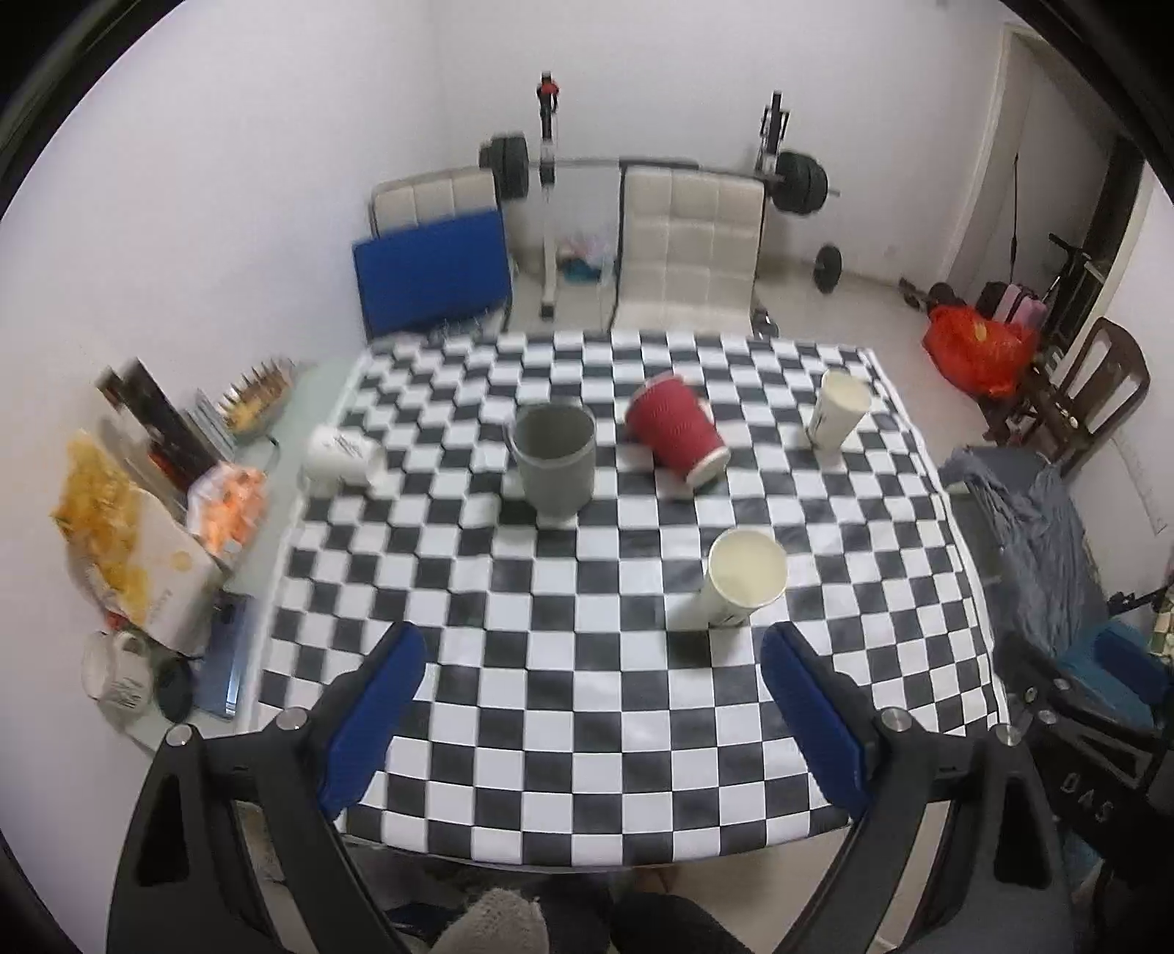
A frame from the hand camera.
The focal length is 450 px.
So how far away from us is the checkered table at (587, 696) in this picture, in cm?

40.5cm

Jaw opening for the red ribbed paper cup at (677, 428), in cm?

8.9cm

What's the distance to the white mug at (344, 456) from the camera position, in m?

0.505m

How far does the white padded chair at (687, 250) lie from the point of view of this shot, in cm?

116.0cm

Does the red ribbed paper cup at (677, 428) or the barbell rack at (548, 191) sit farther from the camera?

The barbell rack

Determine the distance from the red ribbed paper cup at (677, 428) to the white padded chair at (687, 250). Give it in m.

0.939m

